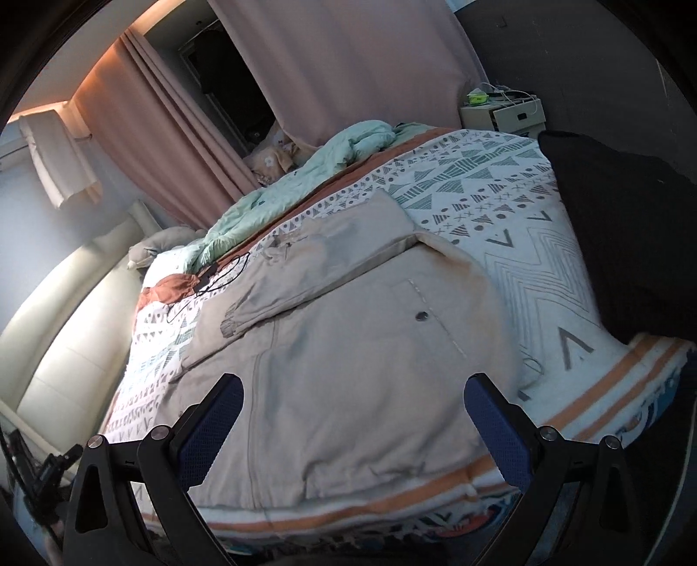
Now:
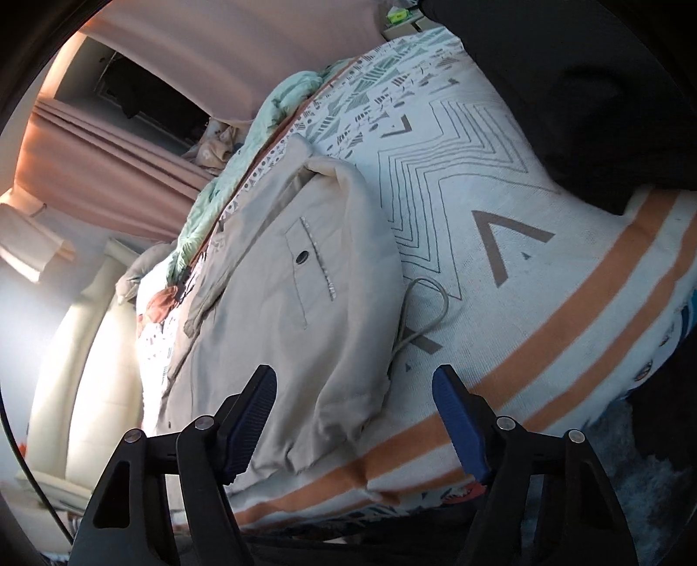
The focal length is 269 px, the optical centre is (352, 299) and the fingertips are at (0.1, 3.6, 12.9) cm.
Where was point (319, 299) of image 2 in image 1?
[450, 355]
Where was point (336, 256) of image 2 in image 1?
[459, 327]
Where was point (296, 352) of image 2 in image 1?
[438, 391]
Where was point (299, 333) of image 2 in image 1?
[438, 377]
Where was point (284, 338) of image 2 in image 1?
[421, 378]
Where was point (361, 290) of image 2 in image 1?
[510, 364]
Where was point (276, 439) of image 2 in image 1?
[415, 449]
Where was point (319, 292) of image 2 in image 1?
[448, 350]
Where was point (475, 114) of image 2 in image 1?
[562, 257]
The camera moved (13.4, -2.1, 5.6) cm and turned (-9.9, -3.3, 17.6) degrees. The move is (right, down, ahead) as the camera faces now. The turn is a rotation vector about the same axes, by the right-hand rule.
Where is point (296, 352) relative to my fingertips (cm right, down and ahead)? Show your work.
In image 1: (438, 391)
Lens distortion: small
Corrected for the turn = (438, 391) rotated by (9.9, 3.3, -17.6) degrees = (469, 312)
Disparity in x = 469 − 296 = 173 px
Pixels from centre = 469 − 352 = 117 px
Depth = (focal length × move right − pixels from centre × move ahead) / disparity = (269 × 13.4 − 117 × 5.6) / 173 = (3604.6 − 655.2) / 173 = 2949.4 / 173 = 17.0 cm
Right of the camera ≈ -3.7 cm
Down from the camera ≈ 3.4 cm
Offset = (right, down, depth) − fingertips = (-3.7, 3.4, 17.0) − (0.1, 3.6, 12.9) = (-3.8, -0.2, 4.1) cm
Is that point where the fingertips would close? no
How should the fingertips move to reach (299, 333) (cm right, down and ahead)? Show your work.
In image 1: (438, 377)
Lens distortion: small
Corrected for the turn = (438, 377) rotated by (9.9, 3.3, -17.6) degrees = (465, 299)
Disparity in x = 465 − 299 = 166 px
Pixels from centre = 465 − 352 = 113 px
Depth = (focal length × move right − pixels from centre × move ahead) / disparity = (269 × 13.4 − 113 × 5.6) / 166 = (3604.6 − 632.8) / 166 = 2971.8 / 166 = 17.9 cm
Right of the camera = (x − centre x) × depth / focal length = (299 − 352) × 17.9 / 269 = -3.5 cm
Down from the camera = (y − centre y) × depth / focal length = (333 − 299) × 17.9 / 269 = 2.3 cm
Offset = (right, down, depth) − fingertips = (-3.5, 2.3, 17.9) − (0.1, 3.6, 12.9) = (-3.6, -1.3, 5.0) cm
Is that point where the fingertips would close? no
